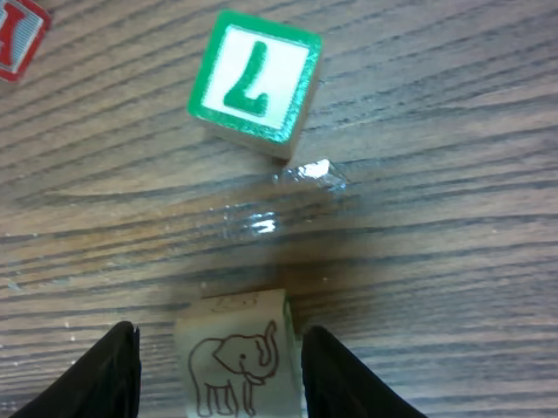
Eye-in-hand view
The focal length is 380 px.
How distant is the wooden cube located at (254, 83) from the gripper fingertips?
[a] 6.7 centimetres
[b] 13.9 centimetres
[c] 9.7 centimetres
=> a
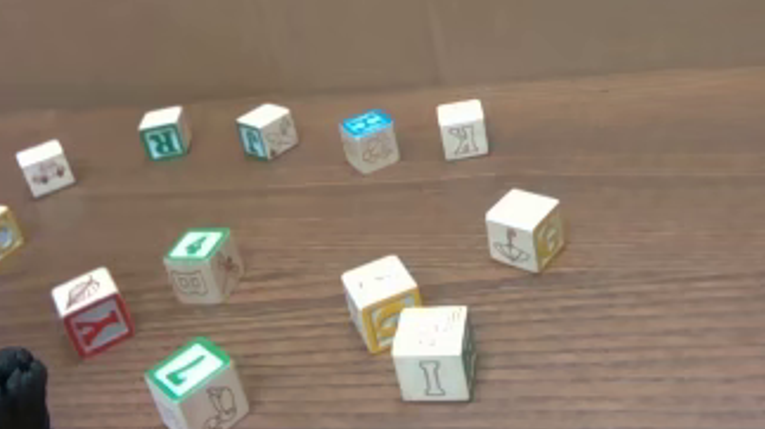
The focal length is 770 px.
How distant is the wooden cube located at (197, 389) from the gripper fingertips?
[a] 52.1 centimetres
[b] 14.1 centimetres
[c] 7.3 centimetres
[d] 27.1 centimetres
=> d
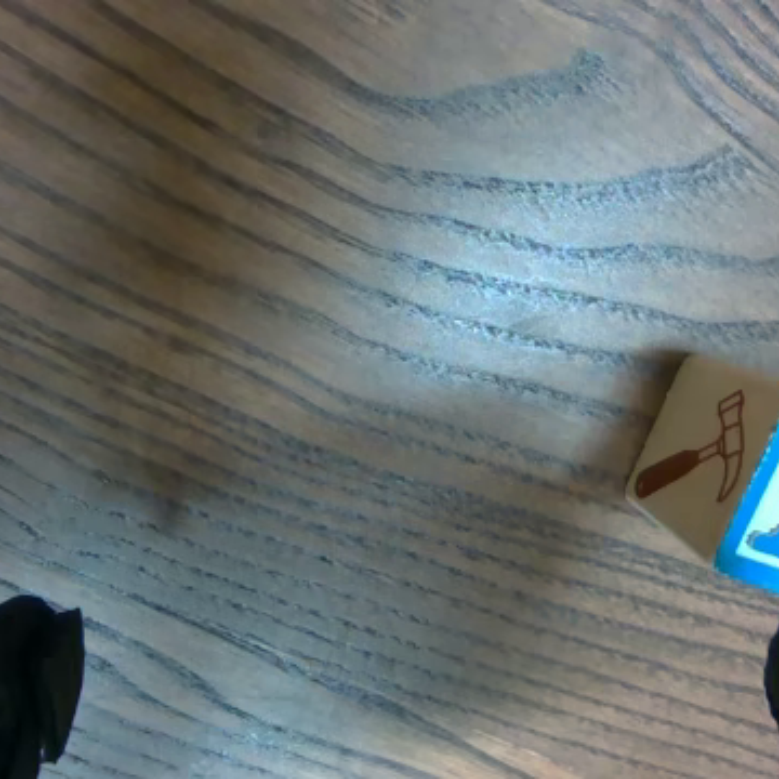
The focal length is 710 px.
How distant is the hammer from the gripper fingertips?
[a] 50.7 centimetres
[b] 24.8 centimetres
[c] 6.0 centimetres
[d] 12.2 centimetres
=> c
